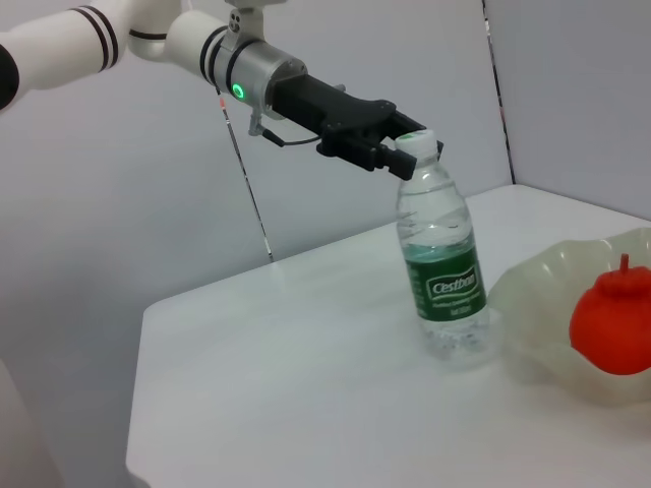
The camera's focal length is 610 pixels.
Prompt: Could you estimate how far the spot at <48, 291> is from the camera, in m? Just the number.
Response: 0.885

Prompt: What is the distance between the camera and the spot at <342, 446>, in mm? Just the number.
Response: 473

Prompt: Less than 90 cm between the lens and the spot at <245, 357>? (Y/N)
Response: Y

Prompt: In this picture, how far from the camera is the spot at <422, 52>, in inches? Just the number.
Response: 35.9

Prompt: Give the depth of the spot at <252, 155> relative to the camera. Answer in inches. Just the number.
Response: 35.5

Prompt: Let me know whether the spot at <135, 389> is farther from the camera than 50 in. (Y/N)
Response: N

